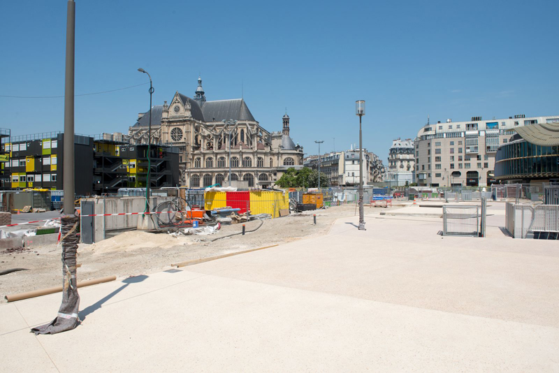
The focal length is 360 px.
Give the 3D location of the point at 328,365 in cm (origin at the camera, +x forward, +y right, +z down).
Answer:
(386, 53, 194)

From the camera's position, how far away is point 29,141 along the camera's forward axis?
49.4 meters

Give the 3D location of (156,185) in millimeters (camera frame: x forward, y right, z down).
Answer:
(53875, -18576, -159)

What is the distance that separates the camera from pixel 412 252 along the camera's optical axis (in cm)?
1049

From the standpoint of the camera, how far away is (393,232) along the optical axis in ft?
50.2

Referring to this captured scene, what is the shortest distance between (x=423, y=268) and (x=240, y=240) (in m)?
7.60

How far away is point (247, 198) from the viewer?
2375 centimetres

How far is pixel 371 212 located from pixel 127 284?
866 inches

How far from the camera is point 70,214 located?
5156 millimetres

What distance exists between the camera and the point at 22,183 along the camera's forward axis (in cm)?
5022

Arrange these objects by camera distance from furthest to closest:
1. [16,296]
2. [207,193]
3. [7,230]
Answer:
[207,193] > [7,230] > [16,296]

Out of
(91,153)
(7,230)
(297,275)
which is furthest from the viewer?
(91,153)

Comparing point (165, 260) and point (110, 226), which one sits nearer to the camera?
point (165, 260)

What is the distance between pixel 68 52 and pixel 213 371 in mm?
4849

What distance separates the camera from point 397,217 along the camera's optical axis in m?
22.5

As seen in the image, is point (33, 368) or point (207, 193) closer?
point (33, 368)

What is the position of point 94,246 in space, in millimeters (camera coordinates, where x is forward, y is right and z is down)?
(13008, -6760, 2185)

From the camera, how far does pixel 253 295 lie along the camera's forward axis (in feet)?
20.9

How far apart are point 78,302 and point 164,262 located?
15.6ft

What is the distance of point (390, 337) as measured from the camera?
14.9 ft

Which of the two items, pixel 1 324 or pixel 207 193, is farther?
pixel 207 193

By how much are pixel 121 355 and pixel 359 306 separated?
3.51 meters

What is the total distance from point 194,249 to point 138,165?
44.5 metres
